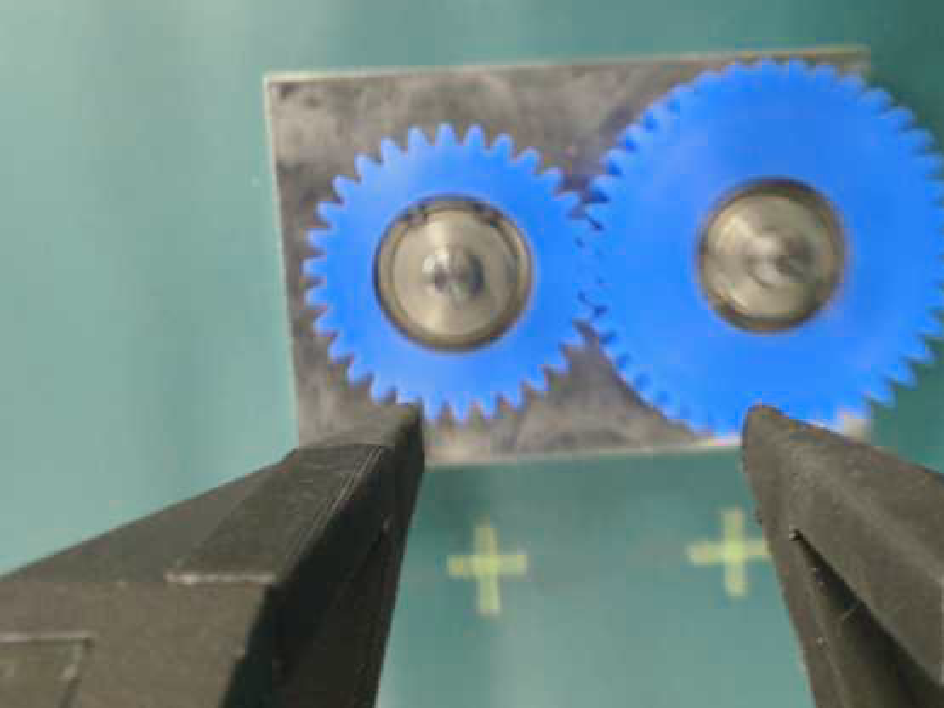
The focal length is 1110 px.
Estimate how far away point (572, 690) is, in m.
0.324
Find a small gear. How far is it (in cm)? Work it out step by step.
Position in the image: (451, 273)
Opposite edges: (444, 125), (444, 405)
Span in pixels = 405 - 125 = 280 px
True span ~ 6.0 cm
Distance from the camera = focal length * true span / span in pixels = 1110 * 6.0 / 280 = 23.8 cm
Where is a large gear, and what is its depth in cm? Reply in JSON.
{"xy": [767, 257], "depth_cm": 23.3}
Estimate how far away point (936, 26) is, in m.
0.298
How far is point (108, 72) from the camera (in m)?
0.290
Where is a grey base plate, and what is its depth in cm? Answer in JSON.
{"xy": [308, 121], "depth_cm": 27.0}
